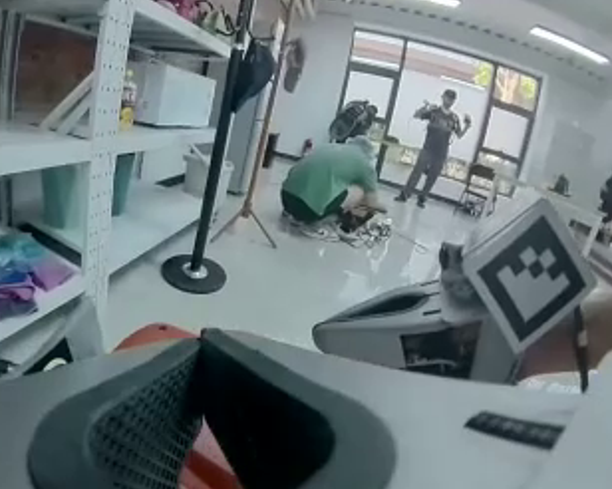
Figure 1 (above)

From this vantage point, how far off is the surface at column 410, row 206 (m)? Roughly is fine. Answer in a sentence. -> It's roughly 4.3m from the lens.
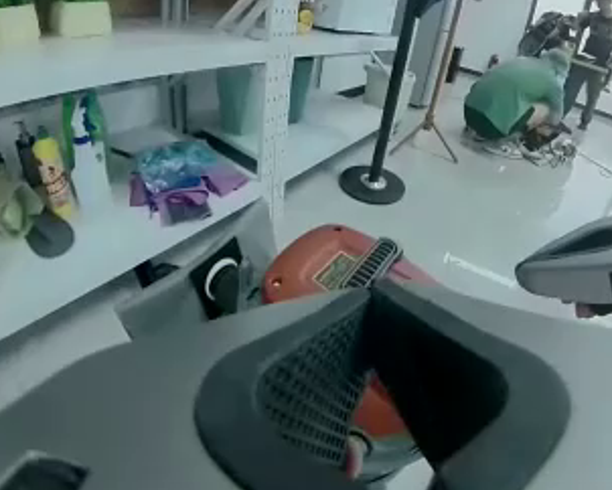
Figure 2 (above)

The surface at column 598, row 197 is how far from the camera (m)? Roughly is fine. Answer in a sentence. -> It's roughly 1.3m from the lens.
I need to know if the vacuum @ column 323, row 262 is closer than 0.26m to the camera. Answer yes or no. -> No
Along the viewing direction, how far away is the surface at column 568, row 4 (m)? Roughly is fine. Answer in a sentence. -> The surface at column 568, row 4 sits about 2.5m away.
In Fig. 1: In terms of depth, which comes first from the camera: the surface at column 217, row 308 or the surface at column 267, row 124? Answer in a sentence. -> The surface at column 217, row 308 is nearer.
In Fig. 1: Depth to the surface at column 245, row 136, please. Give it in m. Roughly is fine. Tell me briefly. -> Somewhere near 2.3m.
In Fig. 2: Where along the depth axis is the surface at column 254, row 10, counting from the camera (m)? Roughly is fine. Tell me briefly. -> 0.7m, roughly.
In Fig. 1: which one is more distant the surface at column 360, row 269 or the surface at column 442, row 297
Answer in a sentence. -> I'd go with the surface at column 360, row 269.
